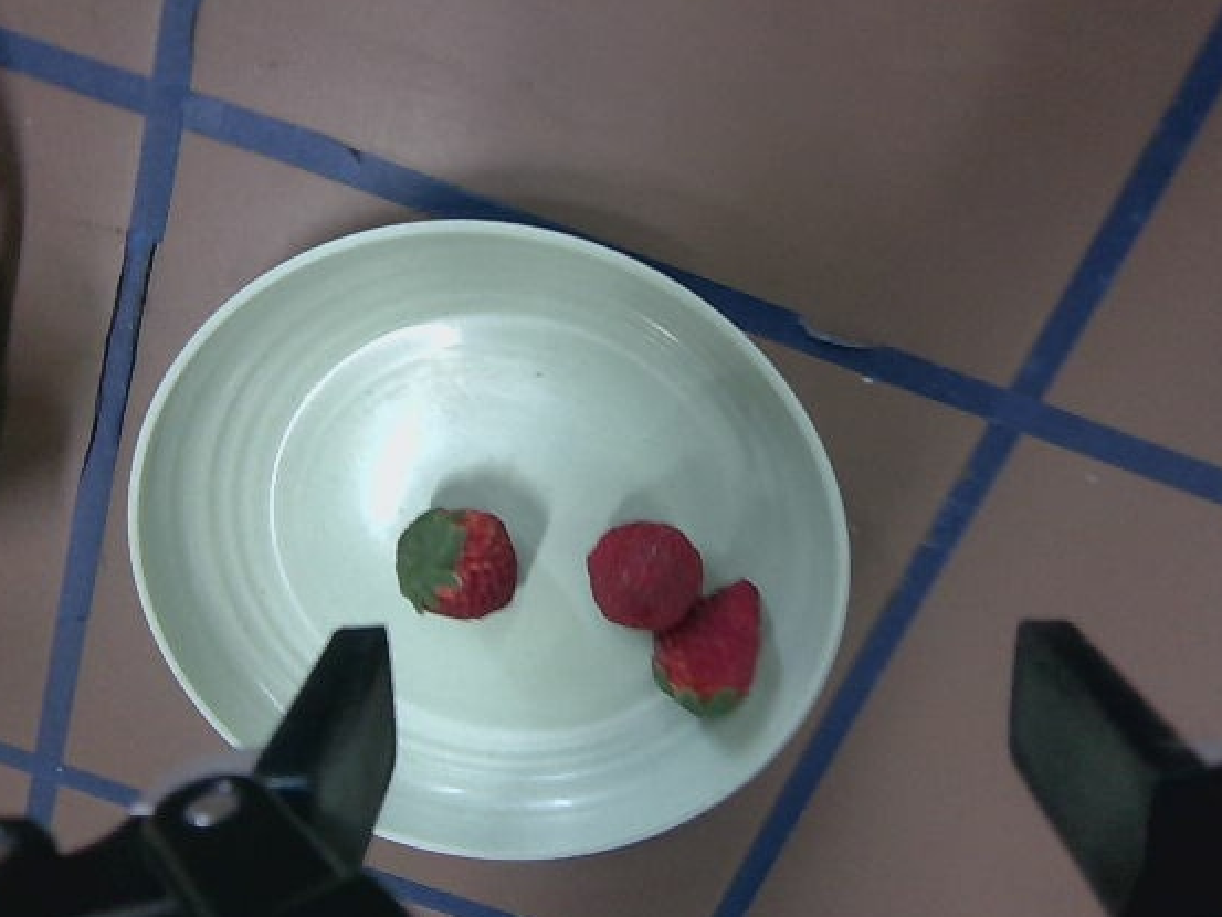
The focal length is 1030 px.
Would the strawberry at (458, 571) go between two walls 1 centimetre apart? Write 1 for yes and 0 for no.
0

